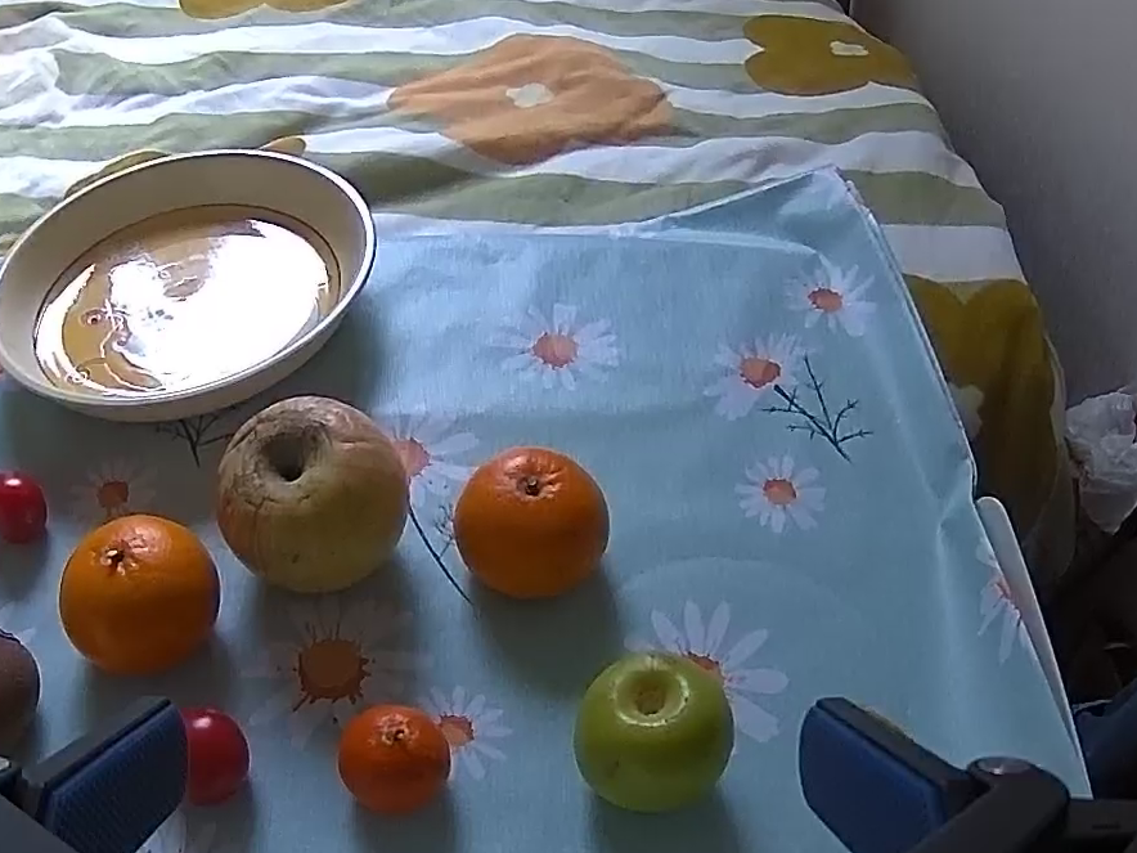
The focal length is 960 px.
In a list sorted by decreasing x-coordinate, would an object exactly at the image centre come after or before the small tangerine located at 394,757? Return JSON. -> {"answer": "before"}
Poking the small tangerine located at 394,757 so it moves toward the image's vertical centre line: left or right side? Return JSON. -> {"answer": "left"}
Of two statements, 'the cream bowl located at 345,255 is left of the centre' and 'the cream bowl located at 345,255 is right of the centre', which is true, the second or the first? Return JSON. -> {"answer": "the first"}
